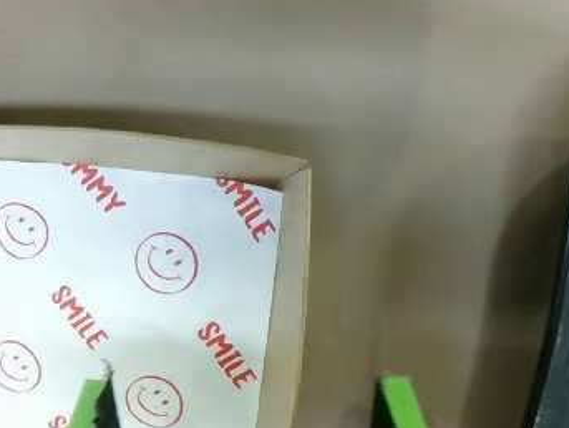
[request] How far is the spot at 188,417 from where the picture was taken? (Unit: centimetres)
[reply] It's roughly 17.4 cm from the lens.
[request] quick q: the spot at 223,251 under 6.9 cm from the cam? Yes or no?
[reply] No
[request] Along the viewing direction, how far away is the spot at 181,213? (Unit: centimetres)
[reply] Close to 16.3 cm.
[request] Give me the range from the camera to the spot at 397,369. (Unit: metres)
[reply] It's about 0.169 m away.
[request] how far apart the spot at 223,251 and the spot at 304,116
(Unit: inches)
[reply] I get 1.7 in.
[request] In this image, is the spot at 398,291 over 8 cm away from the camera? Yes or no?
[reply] Yes
